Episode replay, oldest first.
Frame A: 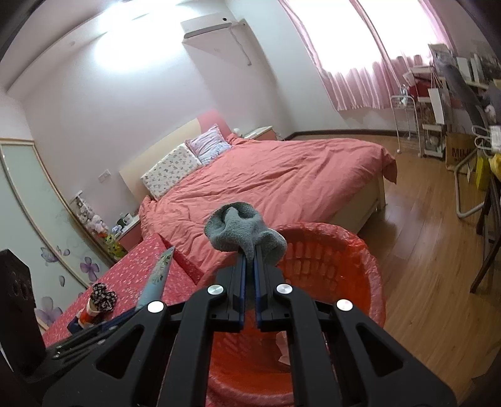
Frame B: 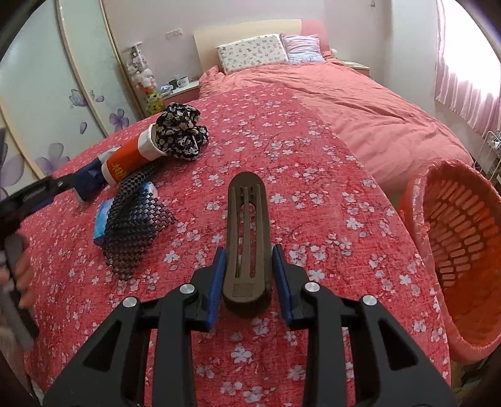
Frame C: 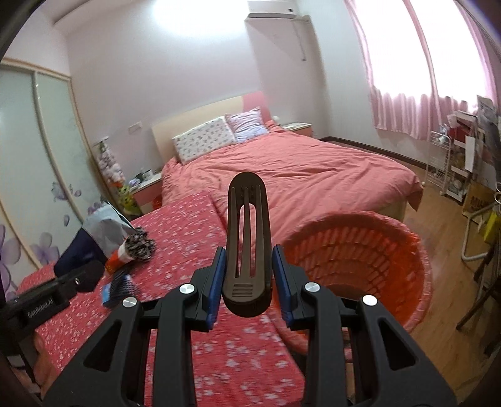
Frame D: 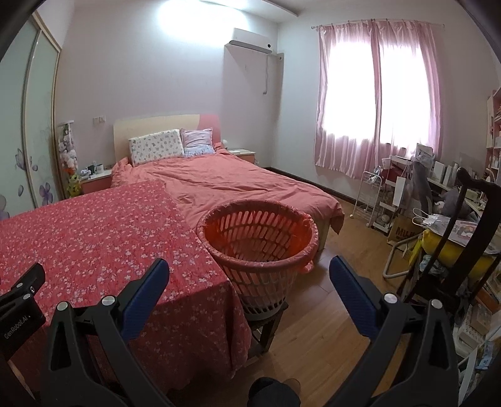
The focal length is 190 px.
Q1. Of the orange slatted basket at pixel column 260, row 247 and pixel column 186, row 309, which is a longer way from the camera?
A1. the orange slatted basket at pixel column 260, row 247

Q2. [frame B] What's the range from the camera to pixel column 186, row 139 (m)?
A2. 0.20 m

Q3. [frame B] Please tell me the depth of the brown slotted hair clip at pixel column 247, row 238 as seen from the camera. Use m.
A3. 0.13 m

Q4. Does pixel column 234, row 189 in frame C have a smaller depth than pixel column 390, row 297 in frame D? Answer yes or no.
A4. no

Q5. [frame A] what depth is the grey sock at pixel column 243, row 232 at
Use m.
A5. 0.11 m

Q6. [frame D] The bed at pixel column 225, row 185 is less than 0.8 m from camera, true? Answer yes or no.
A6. no

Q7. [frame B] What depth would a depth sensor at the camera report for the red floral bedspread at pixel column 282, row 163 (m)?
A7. 0.19 m

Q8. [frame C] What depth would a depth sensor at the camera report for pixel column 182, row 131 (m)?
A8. 2.06 m

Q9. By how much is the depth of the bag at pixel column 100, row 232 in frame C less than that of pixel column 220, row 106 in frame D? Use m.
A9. 2.43 m

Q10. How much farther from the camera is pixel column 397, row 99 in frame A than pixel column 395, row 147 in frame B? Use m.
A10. 0.65 m

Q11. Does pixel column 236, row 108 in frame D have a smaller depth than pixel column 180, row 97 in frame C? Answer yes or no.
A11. no

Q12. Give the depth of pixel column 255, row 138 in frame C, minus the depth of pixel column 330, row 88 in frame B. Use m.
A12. 1.08 m

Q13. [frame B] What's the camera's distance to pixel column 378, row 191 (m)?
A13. 0.15 m

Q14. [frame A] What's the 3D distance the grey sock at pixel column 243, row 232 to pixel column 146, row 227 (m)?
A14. 1.62 m

